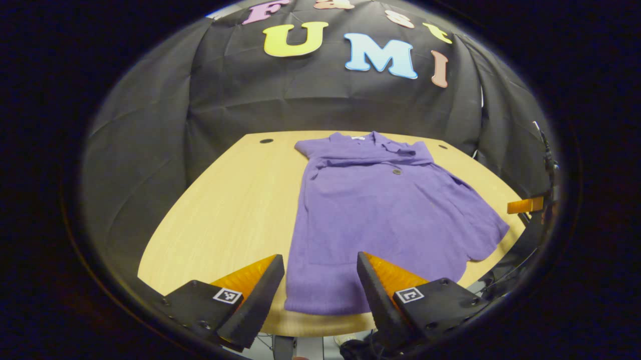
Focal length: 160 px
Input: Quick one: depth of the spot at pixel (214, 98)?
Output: 674 millimeters
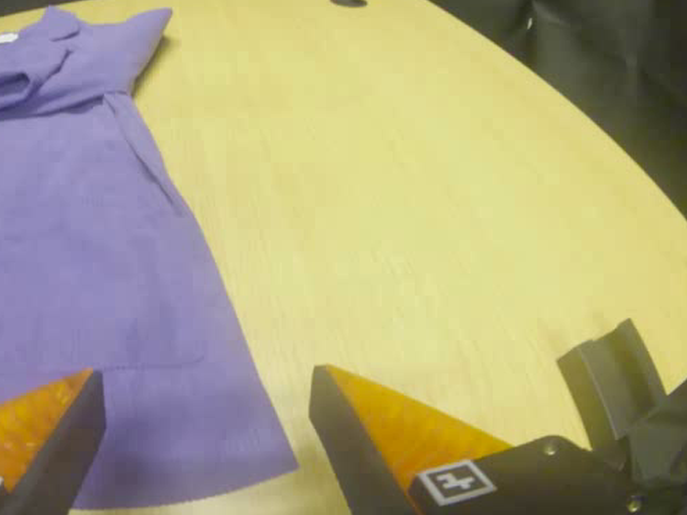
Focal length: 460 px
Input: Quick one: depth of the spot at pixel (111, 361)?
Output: 183 millimeters
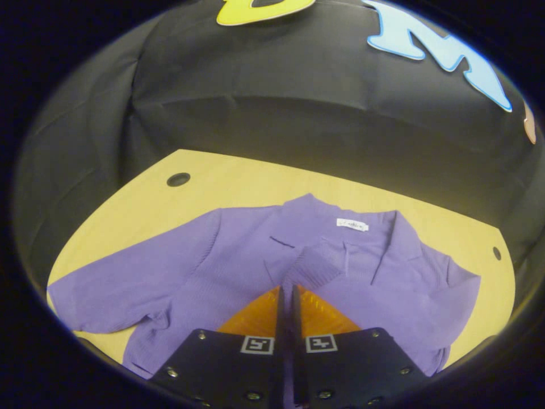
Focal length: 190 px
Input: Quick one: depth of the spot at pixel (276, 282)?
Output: 183 millimeters
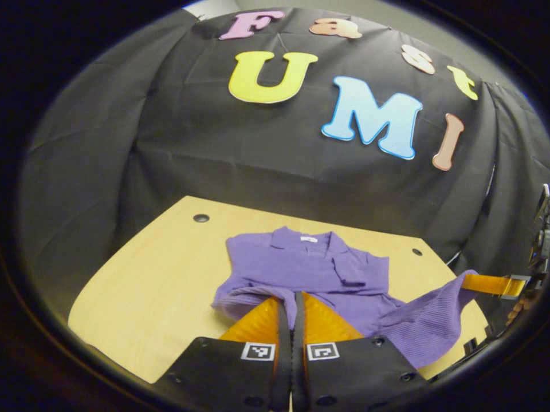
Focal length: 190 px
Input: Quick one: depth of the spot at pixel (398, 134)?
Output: 550 millimeters
